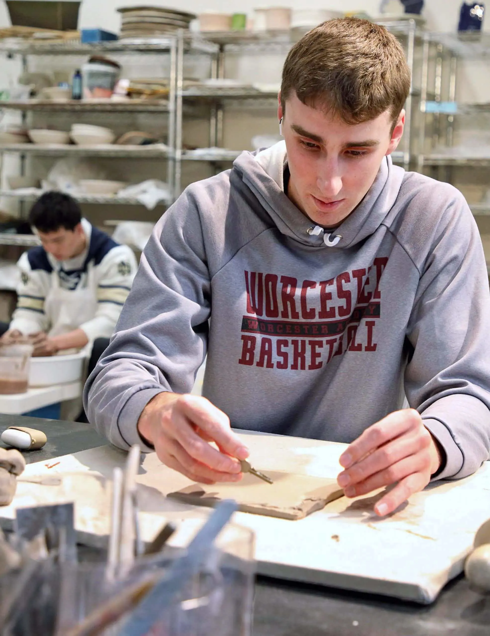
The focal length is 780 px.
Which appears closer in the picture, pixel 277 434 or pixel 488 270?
pixel 277 434

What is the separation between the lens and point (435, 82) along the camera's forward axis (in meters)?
4.10

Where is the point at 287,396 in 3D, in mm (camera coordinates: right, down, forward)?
(69, 128, 1279)

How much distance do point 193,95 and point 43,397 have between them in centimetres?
232

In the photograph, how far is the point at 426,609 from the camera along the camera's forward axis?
2.08 ft

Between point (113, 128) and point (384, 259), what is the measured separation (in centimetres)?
376

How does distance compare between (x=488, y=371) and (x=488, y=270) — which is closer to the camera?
(x=488, y=371)

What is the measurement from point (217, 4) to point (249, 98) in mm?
613

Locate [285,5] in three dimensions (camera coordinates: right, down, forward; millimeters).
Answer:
(224, -1753, 4395)

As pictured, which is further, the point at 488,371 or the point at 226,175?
the point at 226,175

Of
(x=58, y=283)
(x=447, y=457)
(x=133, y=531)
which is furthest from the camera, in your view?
(x=58, y=283)

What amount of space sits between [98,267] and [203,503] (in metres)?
2.80

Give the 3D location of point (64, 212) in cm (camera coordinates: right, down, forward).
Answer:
(-77, -46, 338)

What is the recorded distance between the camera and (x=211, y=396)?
1.32 m

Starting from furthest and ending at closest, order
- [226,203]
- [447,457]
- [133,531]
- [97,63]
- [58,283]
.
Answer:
1. [97,63]
2. [58,283]
3. [226,203]
4. [447,457]
5. [133,531]

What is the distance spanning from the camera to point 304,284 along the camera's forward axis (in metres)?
1.27

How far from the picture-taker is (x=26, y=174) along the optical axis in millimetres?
4996

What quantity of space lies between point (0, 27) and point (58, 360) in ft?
10.5

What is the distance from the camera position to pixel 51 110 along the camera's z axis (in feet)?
15.5

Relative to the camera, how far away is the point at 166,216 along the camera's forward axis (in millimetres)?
1307

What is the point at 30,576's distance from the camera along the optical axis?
401 millimetres

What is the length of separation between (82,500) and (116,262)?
3.08m

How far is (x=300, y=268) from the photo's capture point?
4.20 feet
